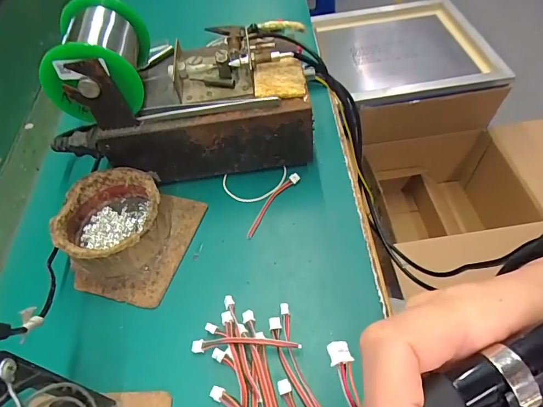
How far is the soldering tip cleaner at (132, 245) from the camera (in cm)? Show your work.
Edge pixels: (49, 222), (171, 222)
Real span ≈ 10.0 cm
Apparent span = 171 - 49 = 122 px
Focal length ≈ 390 px
Depth = focal length · real span / apparent span = 390 · 10.0 / 122 = 32.0 cm
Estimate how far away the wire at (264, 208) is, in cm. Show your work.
Edge pixels: (298, 174), (247, 235)
Real span ≈ 7.0 cm
Apparent span = √((298 - 247)² + (235 - 174)²) = 80 px
Depth = focal length · real span / apparent span = 390 · 7.0 / 80 = 34.1 cm
